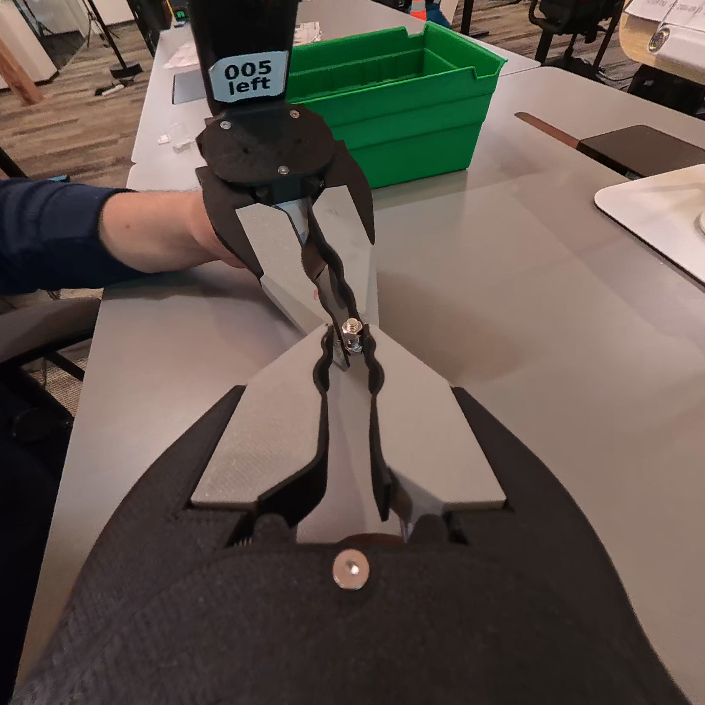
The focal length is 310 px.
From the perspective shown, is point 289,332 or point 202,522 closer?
point 202,522

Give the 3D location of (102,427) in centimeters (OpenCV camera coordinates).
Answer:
(-18.7, 5.6, 22.8)

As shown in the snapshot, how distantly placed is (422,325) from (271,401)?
0.191 m

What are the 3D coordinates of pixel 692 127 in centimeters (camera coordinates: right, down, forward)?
(43.5, -28.7, 40.6)

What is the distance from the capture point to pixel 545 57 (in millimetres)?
2559

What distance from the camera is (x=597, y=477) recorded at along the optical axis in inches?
7.12

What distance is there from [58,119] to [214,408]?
4995 mm

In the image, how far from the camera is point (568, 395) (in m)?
0.212

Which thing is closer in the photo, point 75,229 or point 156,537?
point 156,537

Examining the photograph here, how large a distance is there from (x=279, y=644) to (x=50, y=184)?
413 mm

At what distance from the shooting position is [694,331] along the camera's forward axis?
0.762 ft

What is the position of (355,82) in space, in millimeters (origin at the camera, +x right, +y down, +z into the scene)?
(4, -388, 452)

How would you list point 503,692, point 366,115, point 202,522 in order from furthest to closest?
point 366,115, point 202,522, point 503,692

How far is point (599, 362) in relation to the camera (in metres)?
0.224

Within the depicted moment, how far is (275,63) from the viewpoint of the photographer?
15.8cm

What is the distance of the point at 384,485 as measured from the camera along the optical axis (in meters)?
0.072

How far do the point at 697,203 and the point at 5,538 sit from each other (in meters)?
0.668

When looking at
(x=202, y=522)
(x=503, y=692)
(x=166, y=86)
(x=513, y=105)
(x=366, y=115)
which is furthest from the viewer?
(x=166, y=86)

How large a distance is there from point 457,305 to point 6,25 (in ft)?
21.021

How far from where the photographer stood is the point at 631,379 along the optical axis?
214 millimetres

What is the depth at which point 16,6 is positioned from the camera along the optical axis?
3.606 m

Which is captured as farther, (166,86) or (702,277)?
(166,86)

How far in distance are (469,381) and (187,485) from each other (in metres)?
0.199
